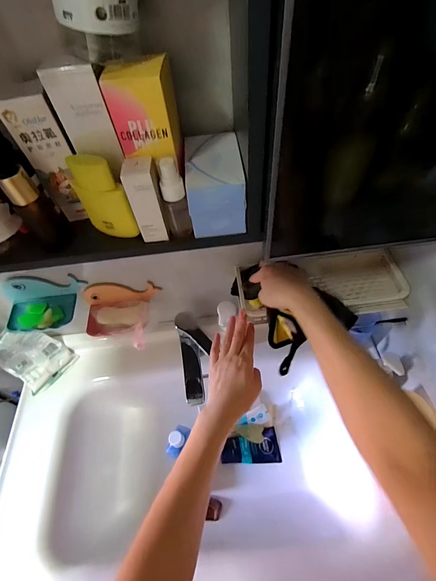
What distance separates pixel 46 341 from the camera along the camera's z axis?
69.9cm

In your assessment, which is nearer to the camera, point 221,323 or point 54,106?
point 54,106

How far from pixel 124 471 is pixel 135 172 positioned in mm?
681

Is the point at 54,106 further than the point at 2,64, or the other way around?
the point at 2,64

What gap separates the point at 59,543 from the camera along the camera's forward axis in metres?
0.546

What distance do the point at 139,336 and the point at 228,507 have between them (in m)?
0.401

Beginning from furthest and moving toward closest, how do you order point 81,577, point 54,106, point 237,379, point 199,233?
1. point 81,577
2. point 237,379
3. point 199,233
4. point 54,106

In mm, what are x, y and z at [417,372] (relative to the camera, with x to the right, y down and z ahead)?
(353, 146, 529)

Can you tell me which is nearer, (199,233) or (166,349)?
(199,233)

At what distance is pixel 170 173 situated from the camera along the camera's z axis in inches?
11.69

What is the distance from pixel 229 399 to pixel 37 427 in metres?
0.502

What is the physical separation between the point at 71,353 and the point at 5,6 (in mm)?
642

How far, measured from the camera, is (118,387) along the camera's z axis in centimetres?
74.7

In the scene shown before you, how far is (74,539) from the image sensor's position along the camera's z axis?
56.9 cm

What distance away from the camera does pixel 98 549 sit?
0.591 meters

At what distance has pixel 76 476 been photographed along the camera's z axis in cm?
61.8

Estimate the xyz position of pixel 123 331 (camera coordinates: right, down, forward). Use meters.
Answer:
(-0.185, 0.080, 0.588)

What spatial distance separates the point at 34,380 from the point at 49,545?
1.019ft

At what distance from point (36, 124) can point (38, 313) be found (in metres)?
0.410

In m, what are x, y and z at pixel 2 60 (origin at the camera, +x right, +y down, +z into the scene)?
(-0.332, -0.355, 0.461)

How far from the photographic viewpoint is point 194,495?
0.345 m

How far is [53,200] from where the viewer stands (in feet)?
1.176

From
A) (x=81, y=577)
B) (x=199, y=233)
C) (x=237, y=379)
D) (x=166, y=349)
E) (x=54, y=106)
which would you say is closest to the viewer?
(x=54, y=106)
